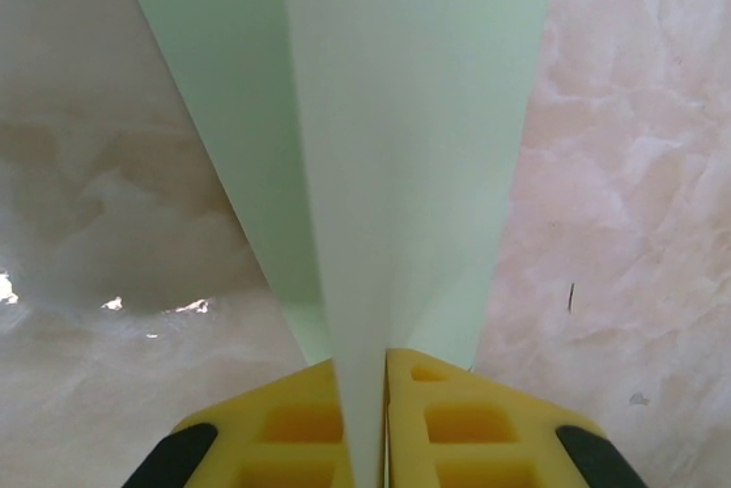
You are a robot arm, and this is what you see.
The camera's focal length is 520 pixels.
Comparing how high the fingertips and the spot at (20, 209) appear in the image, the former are lower.
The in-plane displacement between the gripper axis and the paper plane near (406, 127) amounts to 0.4 cm to the right and 3.5 cm up.
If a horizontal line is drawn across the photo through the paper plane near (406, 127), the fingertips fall below it.
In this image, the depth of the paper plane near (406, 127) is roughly 10.8 cm.
